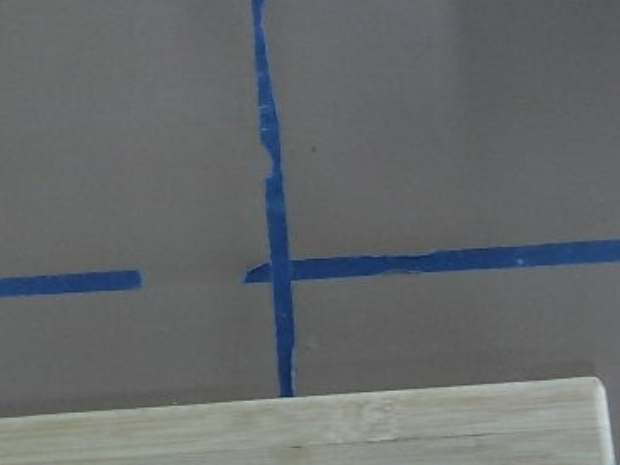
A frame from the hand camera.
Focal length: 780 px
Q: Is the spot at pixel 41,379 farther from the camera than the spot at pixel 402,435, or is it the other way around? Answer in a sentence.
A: Of the spot at pixel 41,379 and the spot at pixel 402,435, the camera is farther from the spot at pixel 41,379.
